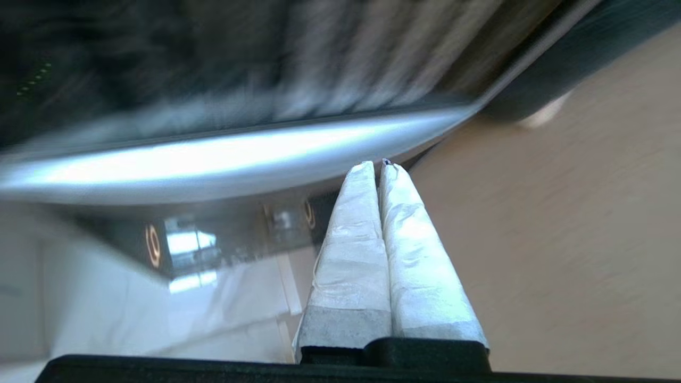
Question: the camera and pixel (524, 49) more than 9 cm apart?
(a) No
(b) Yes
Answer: b

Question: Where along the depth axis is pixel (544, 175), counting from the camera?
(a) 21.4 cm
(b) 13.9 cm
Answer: a

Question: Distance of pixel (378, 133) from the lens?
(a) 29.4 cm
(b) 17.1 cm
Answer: b

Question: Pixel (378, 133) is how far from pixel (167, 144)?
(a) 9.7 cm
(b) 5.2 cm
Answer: a

